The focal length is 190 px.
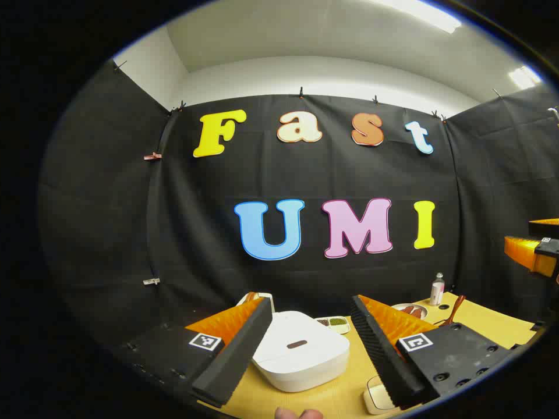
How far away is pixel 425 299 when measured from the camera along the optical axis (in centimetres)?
66.0

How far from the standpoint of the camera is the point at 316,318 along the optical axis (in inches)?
28.74

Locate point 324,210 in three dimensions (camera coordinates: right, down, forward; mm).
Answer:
(200, 7, 811)

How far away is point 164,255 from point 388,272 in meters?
1.140

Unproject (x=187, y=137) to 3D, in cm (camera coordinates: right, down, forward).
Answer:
(-55.7, -47.7, 92.8)

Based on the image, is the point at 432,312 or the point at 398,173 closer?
the point at 432,312

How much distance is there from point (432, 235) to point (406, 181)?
36.6 cm

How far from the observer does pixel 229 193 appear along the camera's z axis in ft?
2.856

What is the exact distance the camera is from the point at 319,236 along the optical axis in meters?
0.803

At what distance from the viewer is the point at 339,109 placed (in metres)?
0.836

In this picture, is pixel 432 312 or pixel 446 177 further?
pixel 446 177

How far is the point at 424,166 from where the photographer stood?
751 millimetres

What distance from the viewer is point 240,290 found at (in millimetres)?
820

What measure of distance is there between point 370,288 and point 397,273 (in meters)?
0.165

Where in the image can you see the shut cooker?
[300, 356]

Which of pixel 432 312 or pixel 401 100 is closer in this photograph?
pixel 432 312

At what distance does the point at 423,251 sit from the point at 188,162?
1.363 meters

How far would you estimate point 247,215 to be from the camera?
847 mm
